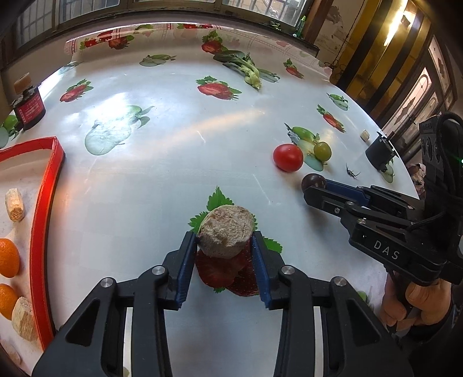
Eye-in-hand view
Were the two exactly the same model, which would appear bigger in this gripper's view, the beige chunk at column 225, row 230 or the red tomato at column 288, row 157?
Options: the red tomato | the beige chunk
the beige chunk
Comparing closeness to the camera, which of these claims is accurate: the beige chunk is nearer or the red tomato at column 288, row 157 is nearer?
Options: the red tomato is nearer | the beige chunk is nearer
the beige chunk is nearer
